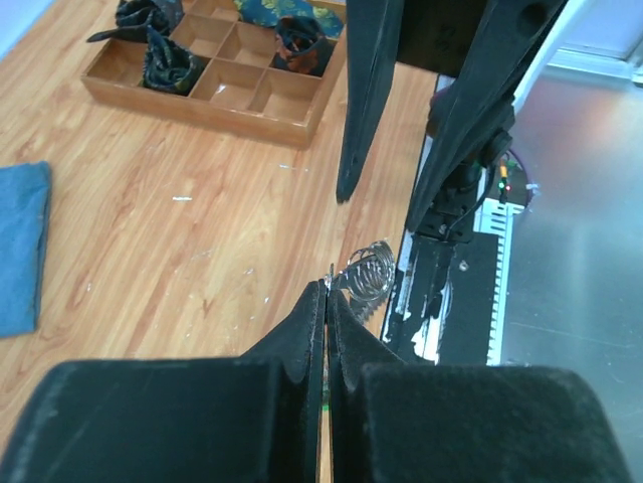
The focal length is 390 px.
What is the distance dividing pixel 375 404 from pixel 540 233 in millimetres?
535

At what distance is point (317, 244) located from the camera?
494 mm

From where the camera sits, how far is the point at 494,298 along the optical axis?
458 mm

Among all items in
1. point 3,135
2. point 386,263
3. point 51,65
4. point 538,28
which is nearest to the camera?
point 538,28

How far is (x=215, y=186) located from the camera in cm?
53.4

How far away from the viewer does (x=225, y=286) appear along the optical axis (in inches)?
18.58

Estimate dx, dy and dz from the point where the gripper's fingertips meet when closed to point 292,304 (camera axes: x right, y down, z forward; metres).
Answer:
(-0.040, 0.051, 0.312)

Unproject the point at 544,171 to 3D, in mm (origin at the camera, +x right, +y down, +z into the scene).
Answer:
(299, -101, 538)

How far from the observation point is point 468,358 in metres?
0.429

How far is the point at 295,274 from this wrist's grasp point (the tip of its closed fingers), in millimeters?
330

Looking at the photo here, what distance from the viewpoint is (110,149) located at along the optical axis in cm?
56.4

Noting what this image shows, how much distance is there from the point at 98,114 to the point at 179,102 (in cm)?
15.1

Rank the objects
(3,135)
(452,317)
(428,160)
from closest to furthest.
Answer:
(428,160), (452,317), (3,135)

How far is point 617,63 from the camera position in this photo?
0.621 m

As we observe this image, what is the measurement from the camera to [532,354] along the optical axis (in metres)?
0.431

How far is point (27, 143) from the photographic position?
571mm

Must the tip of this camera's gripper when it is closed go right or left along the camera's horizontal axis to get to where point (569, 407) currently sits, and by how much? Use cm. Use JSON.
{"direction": "right", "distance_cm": 2.1}

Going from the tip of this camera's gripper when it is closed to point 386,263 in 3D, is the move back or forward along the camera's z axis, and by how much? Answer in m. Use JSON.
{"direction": "forward", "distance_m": 0.039}

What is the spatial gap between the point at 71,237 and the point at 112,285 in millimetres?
95

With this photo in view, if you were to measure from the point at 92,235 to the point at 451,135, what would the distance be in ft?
1.656

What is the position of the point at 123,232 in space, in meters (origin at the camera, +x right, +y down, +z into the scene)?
(-0.265, -0.016, 0.505)

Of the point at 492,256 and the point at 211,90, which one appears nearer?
the point at 492,256

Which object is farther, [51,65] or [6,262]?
[51,65]

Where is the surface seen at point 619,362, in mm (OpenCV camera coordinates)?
(320, 129, 426)

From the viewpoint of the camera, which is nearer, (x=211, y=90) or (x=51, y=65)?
(x=211, y=90)

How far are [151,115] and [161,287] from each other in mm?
280

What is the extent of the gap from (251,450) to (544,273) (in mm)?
517
